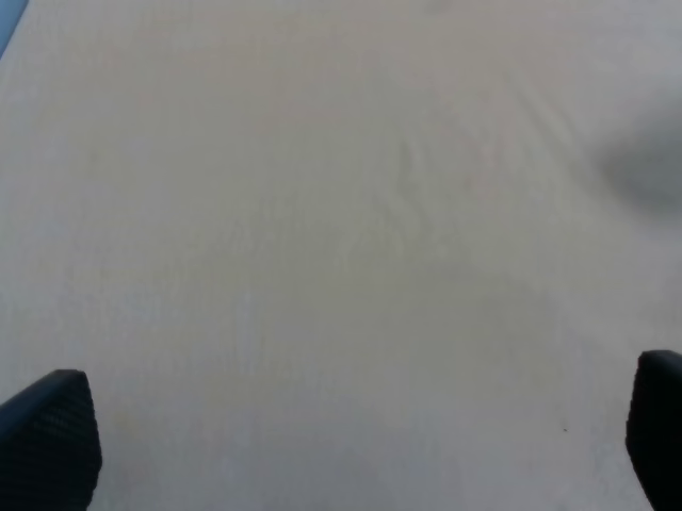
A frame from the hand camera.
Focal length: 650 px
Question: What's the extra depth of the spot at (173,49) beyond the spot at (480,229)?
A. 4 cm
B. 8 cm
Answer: B.

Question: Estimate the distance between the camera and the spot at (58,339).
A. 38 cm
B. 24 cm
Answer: A.

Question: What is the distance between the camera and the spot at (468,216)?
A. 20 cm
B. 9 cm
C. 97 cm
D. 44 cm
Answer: D.

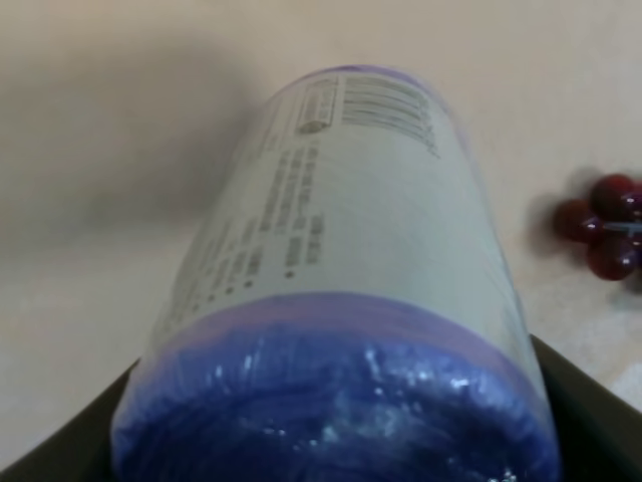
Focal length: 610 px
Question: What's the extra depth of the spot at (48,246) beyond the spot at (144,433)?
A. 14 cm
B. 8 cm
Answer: A.

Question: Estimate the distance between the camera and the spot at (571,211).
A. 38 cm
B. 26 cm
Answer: B.

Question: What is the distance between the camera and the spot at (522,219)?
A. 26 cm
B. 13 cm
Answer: A.

